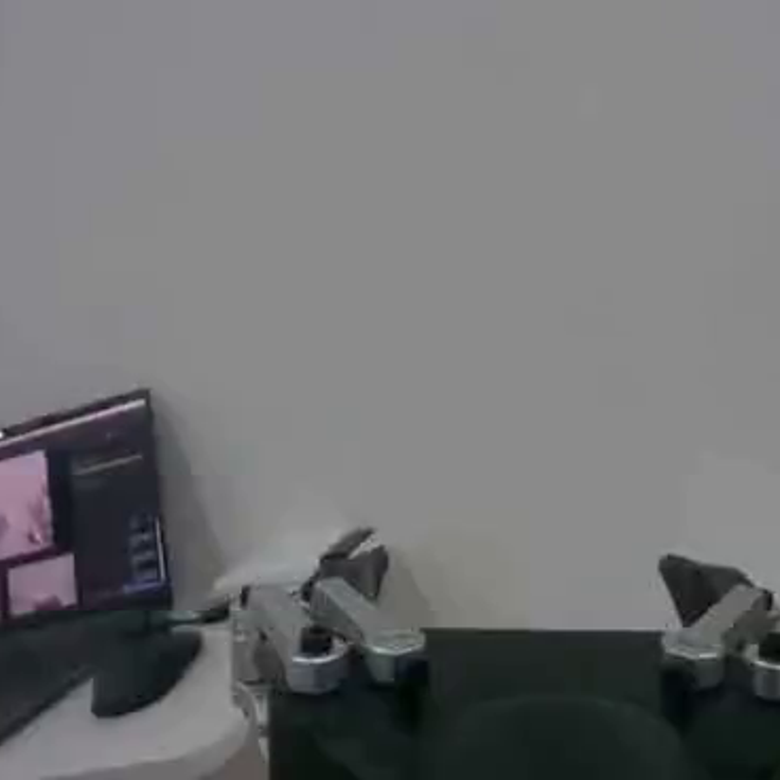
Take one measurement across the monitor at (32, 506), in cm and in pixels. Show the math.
Real size ≈ 24.6 cm
Edge pixels: (16, 426), (55, 619)
Size in the image = √((55 - 16)² + (619 - 426)²) = 197 px
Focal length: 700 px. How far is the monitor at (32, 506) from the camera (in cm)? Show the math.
Depth = focal length × real size / size in the image = 700 × 24.6 / 197 = 87.4 cm
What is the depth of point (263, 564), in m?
0.779
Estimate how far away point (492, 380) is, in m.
0.735
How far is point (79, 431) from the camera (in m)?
0.844
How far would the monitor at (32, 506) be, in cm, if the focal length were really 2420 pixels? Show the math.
Depth = focal length × real size / size in the image = 2420 × 24.6 / 197 = 302.2 cm
